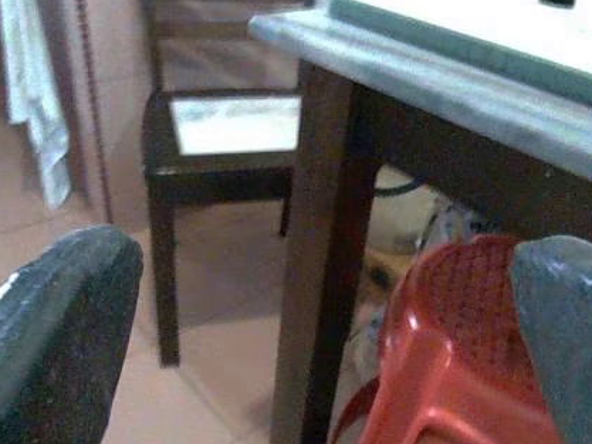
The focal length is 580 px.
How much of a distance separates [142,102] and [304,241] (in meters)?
0.795

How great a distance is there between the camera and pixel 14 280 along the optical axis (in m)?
0.074

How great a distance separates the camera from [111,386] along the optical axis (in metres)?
0.088

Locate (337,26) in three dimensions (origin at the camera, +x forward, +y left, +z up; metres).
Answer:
(0.510, -0.036, 0.172)

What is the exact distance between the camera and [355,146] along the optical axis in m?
0.532

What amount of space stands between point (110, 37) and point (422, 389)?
0.959 meters

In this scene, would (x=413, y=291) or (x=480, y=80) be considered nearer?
(x=480, y=80)

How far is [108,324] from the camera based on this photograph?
0.086m

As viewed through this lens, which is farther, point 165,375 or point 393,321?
point 165,375

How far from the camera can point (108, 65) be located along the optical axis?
1194mm

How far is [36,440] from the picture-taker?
0.209ft

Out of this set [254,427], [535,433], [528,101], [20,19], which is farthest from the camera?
[20,19]

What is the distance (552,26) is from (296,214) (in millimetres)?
290

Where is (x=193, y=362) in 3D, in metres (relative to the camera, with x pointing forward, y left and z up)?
(1.076, 0.193, -0.264)

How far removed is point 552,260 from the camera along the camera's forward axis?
0.090m

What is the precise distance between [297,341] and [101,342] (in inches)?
24.72

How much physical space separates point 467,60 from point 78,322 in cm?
42.7

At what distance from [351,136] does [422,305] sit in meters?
0.180

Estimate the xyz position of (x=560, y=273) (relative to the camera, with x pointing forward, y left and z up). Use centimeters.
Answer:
(8.7, -4.0, -0.8)

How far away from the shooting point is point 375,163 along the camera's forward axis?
1.850 feet

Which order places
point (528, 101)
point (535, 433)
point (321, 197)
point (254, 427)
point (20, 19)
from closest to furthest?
point (528, 101)
point (535, 433)
point (321, 197)
point (254, 427)
point (20, 19)

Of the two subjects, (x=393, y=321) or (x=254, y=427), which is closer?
(x=393, y=321)

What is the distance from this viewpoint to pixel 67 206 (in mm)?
1480
